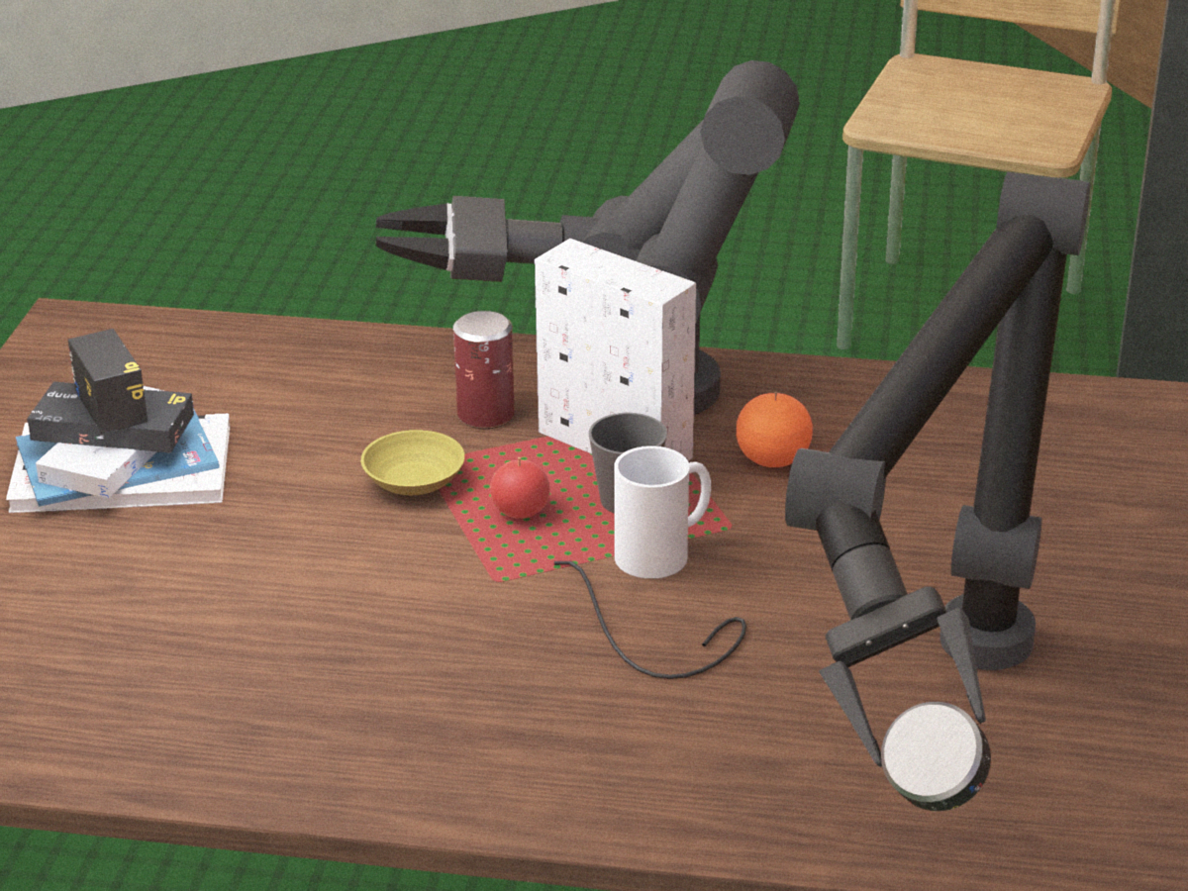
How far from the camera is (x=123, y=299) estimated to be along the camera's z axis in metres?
4.694

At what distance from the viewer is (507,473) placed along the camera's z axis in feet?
8.026

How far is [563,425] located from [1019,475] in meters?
0.603

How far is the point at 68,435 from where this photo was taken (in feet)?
8.206

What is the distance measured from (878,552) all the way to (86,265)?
3.176m

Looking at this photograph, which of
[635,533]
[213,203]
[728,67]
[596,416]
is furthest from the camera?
[728,67]

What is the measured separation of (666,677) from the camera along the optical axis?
88.02 inches

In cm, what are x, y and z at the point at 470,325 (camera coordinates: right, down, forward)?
(-13.9, -13.5, 258.5)

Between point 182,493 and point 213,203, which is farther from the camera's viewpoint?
point 213,203

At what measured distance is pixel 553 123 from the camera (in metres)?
5.407

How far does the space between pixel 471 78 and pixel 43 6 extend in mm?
1030

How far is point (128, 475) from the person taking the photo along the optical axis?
8.175ft

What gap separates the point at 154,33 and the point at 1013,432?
3830 mm

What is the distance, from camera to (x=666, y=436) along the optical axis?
2510 millimetres

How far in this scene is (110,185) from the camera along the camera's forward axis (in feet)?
16.865

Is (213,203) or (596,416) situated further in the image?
(213,203)

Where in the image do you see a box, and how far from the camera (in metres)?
[108, 380], 2.442 metres

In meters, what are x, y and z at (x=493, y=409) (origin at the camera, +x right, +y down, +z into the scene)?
(-0.114, -0.041, 2.612)
